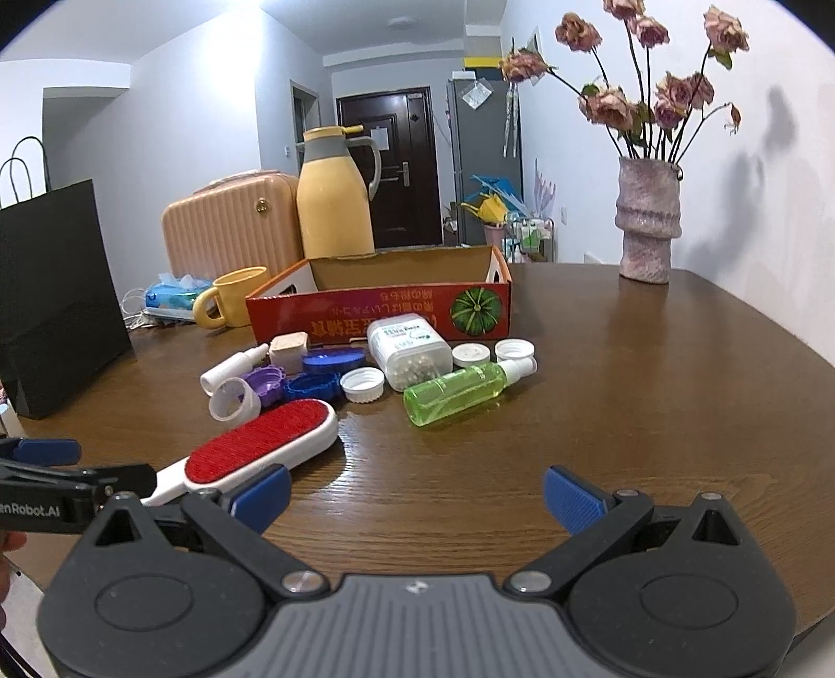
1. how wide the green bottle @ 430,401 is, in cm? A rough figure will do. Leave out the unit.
3
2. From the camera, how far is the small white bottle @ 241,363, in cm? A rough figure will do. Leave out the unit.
41
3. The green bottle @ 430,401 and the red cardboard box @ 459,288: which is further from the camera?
red cardboard box
